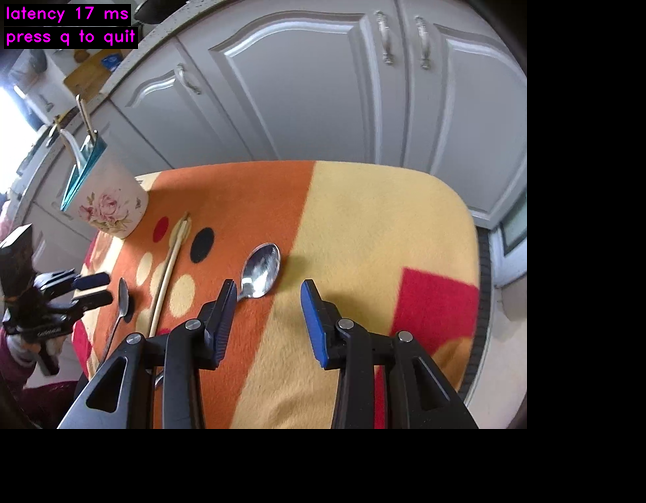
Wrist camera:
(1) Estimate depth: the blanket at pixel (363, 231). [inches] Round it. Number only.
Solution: 5
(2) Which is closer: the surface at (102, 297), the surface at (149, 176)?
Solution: surface at (102, 297)
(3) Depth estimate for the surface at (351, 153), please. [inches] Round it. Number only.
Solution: 18
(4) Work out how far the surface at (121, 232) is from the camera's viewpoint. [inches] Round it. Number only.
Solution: 10
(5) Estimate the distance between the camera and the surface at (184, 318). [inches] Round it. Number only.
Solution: 6
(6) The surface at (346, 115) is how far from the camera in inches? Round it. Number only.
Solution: 14
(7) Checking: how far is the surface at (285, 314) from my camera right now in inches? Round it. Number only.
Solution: 5
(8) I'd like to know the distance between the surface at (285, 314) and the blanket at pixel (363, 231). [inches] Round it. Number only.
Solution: 3
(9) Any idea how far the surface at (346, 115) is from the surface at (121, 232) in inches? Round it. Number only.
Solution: 19
